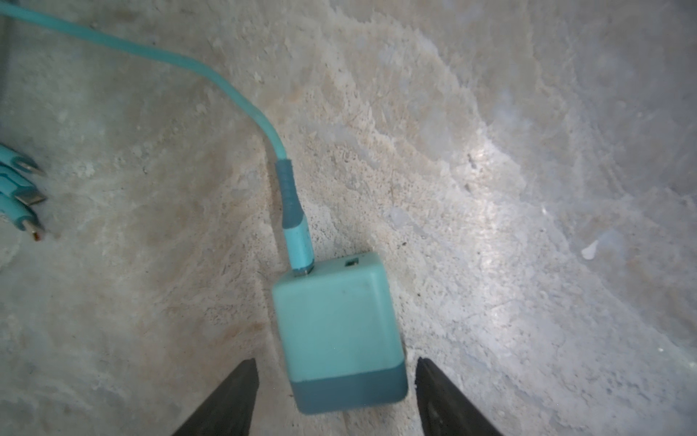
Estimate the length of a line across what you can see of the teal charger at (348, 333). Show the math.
Real size ≈ 4.1 cm
Edge pixels: (282, 347), (396, 323)
Apparent size = √((396 - 282)² + (347 - 323)²) = 116 px
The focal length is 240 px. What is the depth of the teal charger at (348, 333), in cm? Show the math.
Distance = focal length × real size / apparent size = 240 × 4.1 / 116 = 8.5 cm
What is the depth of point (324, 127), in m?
0.098
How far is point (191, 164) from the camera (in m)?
0.105
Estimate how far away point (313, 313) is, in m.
0.083
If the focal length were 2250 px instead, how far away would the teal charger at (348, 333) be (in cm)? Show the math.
Distance = focal length × real size / apparent size = 2250 × 4.1 / 116 = 79.5 cm
